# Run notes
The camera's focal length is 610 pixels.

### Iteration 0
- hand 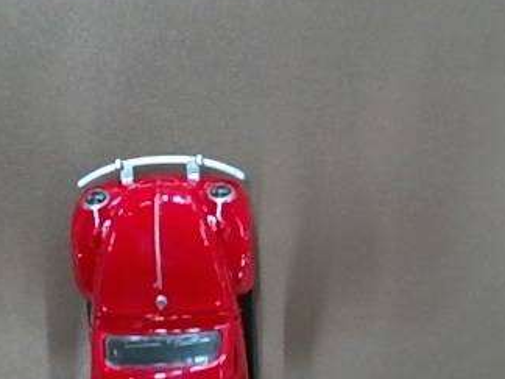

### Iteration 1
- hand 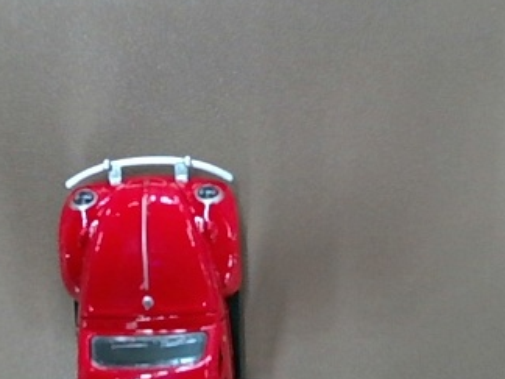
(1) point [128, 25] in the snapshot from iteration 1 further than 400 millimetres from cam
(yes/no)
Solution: No.
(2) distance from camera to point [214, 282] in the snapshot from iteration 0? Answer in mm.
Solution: Point [214, 282] in the snapshot from iteration 0 sits about 137 millimetres away.
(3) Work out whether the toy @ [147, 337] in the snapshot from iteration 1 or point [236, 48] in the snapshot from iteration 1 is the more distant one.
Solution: The farther one is point [236, 48] in the snapshot from iteration 1.
